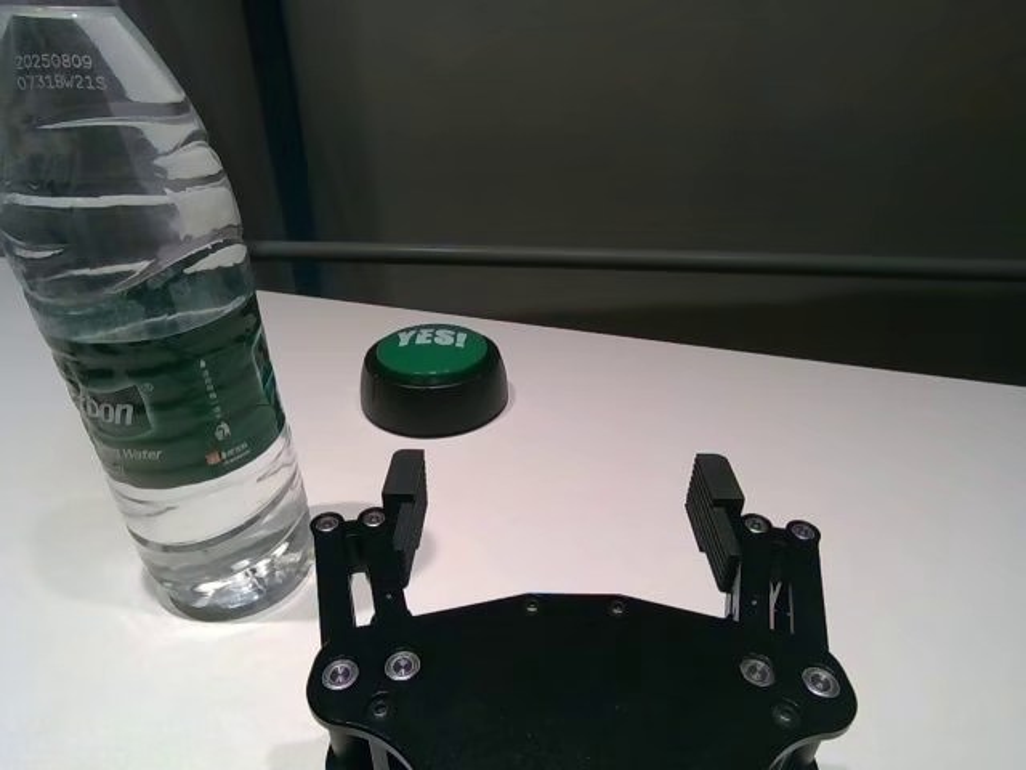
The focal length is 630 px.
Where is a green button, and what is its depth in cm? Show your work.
Location: (435, 380)
Opposite edges: (361, 381), (507, 381)
Apparent span = 507 − 361 = 146 px
Real span ≈ 8.3 cm
Depth = focal length × real span ÷ apparent span = 630 × 8.3 ÷ 146 = 35.8 cm
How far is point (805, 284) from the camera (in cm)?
90.9
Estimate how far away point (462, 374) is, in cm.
34.5
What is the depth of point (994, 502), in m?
0.298
